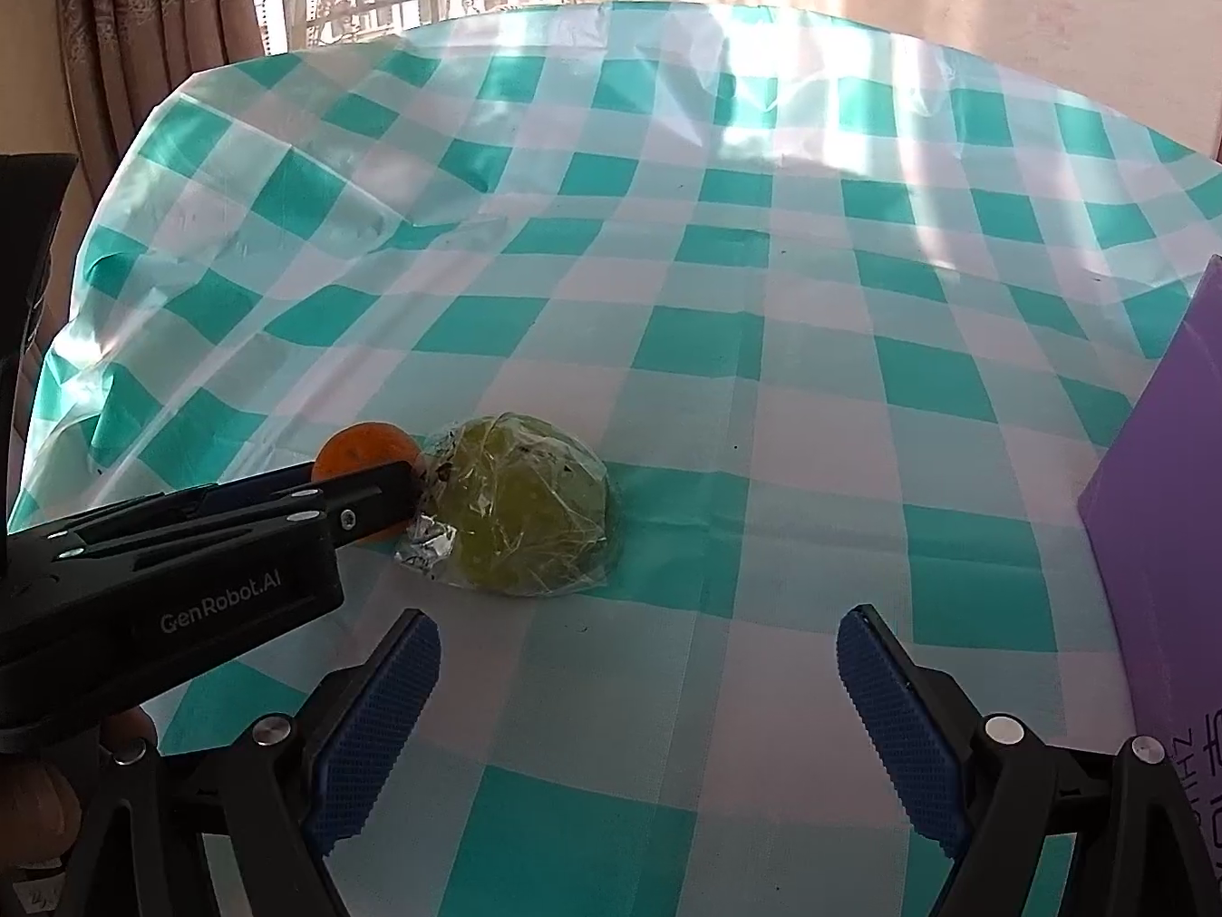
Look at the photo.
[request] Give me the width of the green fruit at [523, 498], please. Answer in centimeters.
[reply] I'd say 5.5cm.
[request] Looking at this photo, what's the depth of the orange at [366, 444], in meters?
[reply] Roughly 0.167m from the viewpoint.
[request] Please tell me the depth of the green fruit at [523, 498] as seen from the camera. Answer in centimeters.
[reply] Close to 15.4cm.
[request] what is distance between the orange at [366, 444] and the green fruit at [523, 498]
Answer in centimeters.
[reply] My estimate is 6.0cm.
